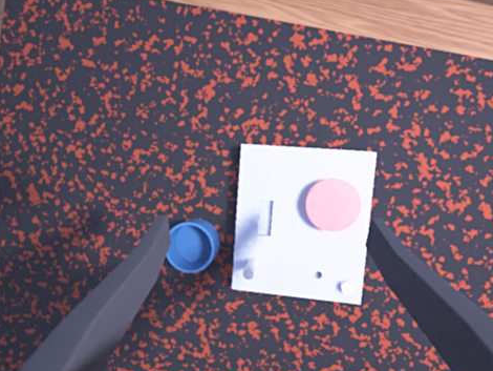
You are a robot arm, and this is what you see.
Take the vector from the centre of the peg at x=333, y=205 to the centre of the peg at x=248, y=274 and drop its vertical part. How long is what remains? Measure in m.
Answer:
0.08 meters
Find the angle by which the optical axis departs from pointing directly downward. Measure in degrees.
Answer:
8 degrees
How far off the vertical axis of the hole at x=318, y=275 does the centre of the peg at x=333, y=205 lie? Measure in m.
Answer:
0.06 meters
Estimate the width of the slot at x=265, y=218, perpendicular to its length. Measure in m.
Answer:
0.01 meters
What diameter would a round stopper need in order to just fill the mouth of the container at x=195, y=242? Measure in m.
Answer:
0.04 meters
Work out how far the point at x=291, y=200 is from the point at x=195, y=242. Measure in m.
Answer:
0.09 meters
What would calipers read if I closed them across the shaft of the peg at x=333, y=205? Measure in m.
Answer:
0.04 meters
